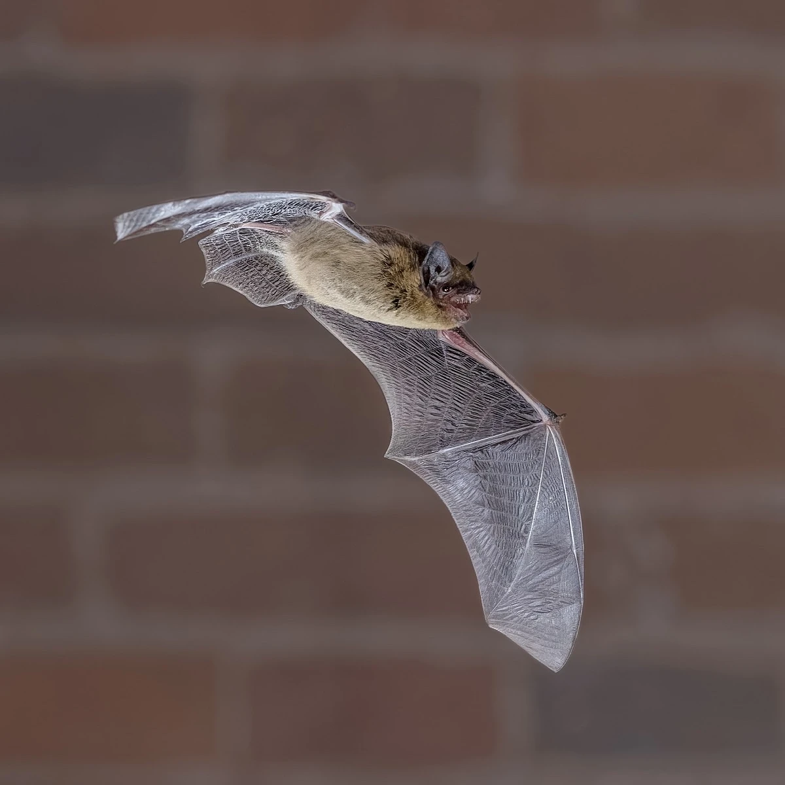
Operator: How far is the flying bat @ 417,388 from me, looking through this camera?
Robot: about 369 mm
